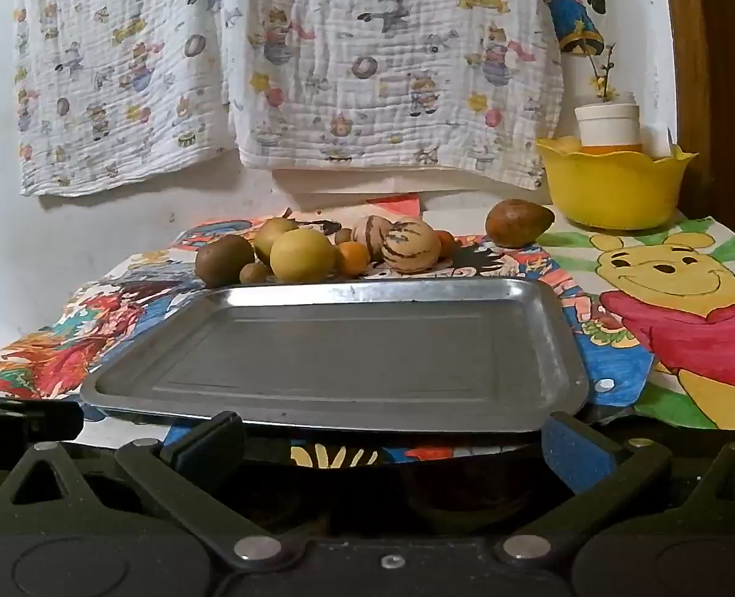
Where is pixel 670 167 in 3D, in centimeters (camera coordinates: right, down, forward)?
(33.4, -14.8, 41.4)

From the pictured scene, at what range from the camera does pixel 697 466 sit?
72mm

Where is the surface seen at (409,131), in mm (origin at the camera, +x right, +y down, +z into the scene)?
(57, -234, 613)

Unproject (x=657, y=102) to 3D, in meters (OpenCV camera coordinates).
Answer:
(0.436, -0.301, 0.549)

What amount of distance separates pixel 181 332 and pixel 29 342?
18.1 cm

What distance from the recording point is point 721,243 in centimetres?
39.7

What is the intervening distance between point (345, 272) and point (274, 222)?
0.352 ft

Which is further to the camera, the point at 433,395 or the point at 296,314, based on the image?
the point at 296,314

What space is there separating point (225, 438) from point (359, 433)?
0.105m

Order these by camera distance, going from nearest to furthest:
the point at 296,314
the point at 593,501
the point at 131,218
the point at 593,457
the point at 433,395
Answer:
the point at 593,501 → the point at 593,457 → the point at 433,395 → the point at 296,314 → the point at 131,218

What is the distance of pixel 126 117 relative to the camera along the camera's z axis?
660 mm

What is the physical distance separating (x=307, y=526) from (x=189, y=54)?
0.668 metres

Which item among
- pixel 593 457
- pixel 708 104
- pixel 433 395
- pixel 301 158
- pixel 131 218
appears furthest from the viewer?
pixel 131 218

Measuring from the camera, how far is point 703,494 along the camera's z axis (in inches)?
2.27

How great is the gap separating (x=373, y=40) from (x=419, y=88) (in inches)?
3.75

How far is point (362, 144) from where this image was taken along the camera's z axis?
62.6 cm

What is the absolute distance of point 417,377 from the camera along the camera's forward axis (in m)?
0.267

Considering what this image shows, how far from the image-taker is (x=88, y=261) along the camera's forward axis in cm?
79.0

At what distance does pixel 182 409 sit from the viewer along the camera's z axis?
0.233 metres

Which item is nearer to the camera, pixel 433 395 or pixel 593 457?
pixel 593 457

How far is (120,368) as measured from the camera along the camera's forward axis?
29.1 cm

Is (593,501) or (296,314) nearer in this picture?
(593,501)

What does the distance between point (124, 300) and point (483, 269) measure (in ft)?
1.203
